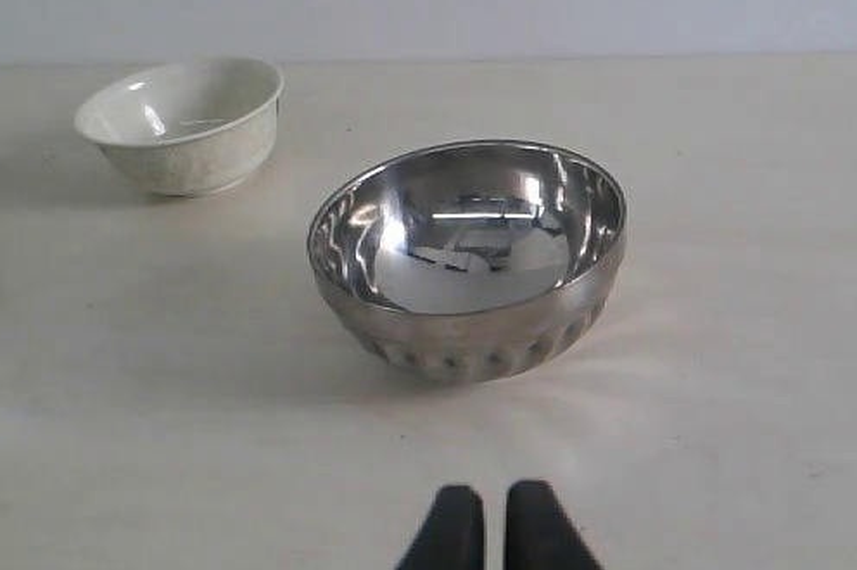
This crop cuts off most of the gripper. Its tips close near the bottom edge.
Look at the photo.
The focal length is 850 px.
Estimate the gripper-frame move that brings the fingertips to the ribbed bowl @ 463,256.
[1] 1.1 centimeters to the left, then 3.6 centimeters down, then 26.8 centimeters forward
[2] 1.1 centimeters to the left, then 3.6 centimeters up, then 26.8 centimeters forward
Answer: [1]
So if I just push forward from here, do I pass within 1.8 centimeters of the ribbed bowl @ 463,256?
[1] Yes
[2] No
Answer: [2]
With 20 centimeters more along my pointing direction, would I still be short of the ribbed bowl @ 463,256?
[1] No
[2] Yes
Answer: [2]
